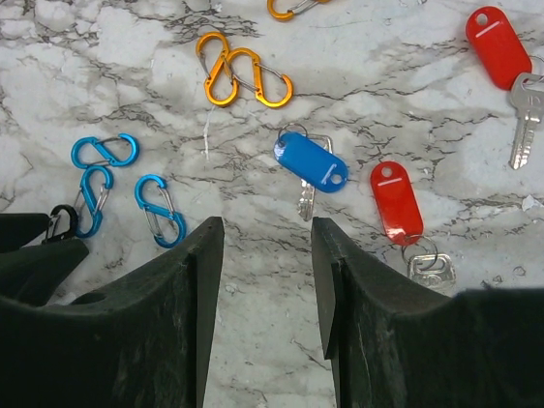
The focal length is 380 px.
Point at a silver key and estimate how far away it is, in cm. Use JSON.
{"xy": [532, 103], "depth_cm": 20.7}
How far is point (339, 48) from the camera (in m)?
0.235
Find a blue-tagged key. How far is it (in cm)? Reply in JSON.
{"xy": [298, 154], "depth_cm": 22.9}
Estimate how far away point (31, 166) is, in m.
0.279
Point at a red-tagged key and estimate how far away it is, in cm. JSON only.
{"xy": [492, 36], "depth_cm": 20.6}
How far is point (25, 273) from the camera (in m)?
0.213
